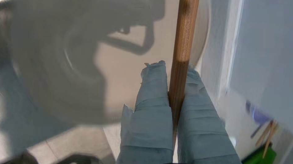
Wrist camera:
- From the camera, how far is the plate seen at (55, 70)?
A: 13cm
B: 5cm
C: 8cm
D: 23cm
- D
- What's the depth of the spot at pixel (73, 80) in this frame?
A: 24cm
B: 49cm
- A
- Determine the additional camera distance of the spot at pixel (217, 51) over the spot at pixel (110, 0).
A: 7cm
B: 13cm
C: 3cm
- A
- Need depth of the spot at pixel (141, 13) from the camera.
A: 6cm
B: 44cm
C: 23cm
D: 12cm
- C
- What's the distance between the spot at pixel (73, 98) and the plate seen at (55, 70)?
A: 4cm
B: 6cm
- A
